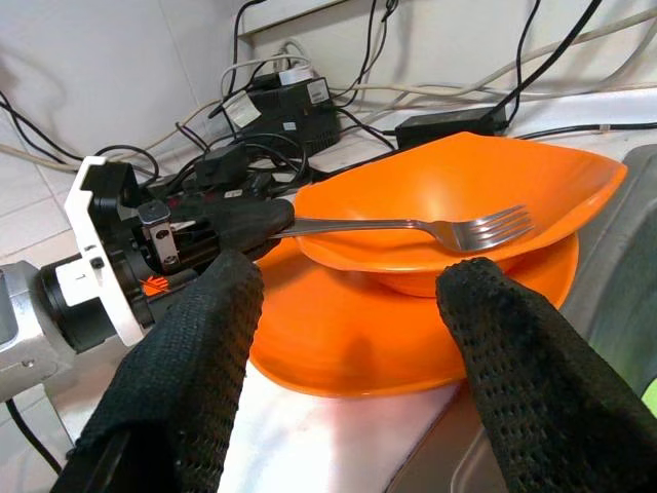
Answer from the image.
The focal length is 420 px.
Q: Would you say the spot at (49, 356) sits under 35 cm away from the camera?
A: Yes.
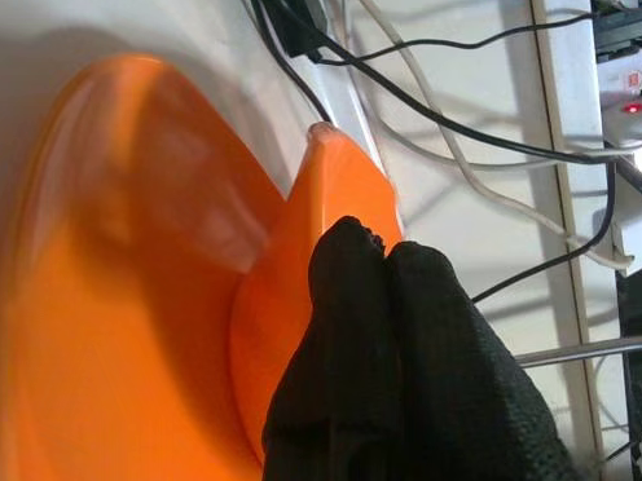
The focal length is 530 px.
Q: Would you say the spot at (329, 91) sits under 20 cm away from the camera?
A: No.
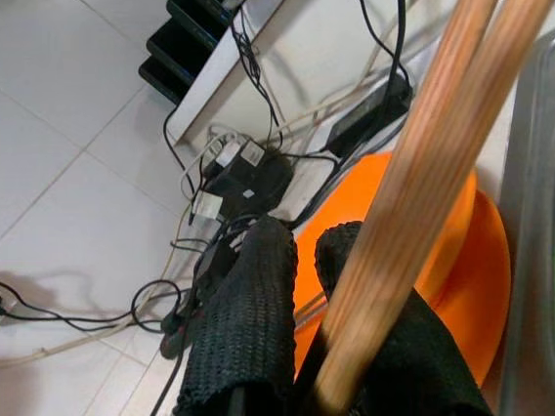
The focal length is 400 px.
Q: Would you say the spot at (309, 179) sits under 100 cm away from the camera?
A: Yes.
